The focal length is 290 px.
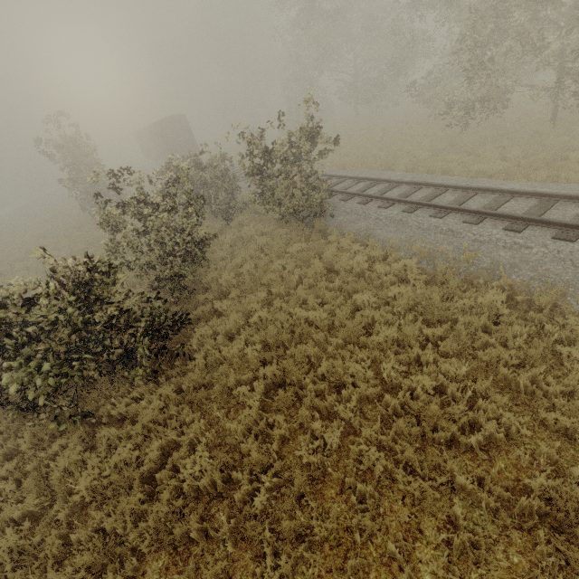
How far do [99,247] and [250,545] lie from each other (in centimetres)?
1798

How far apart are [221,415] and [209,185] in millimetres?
12386

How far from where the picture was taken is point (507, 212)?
818cm

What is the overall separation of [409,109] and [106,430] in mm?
31982

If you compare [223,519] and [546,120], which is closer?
[223,519]

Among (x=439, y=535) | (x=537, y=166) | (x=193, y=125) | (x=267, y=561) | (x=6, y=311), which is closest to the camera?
(x=267, y=561)

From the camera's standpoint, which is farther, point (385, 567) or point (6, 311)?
point (6, 311)

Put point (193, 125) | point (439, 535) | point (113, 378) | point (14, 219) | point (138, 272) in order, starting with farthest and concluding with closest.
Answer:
point (193, 125) > point (14, 219) > point (138, 272) > point (113, 378) > point (439, 535)

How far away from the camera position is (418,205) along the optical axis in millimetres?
9750

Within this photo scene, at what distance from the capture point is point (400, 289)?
695 centimetres

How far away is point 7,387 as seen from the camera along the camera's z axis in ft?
23.0

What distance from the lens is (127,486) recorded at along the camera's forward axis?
5105 mm

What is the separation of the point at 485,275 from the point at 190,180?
43.4ft

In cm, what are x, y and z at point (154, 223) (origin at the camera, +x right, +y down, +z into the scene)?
(-381, -185, 816)

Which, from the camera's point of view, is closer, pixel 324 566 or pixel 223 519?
pixel 324 566

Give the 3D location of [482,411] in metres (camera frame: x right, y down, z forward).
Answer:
(3.01, 1.89, 4.51)

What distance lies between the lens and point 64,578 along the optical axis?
3.91m

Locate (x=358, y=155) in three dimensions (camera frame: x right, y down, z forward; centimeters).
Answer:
(459, -891, 1920)

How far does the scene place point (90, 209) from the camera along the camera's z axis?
22.3 m

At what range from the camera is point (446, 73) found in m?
17.7

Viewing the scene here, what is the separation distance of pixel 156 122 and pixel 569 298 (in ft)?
113

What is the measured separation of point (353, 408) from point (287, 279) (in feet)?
15.6

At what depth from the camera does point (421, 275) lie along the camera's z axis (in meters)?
7.65
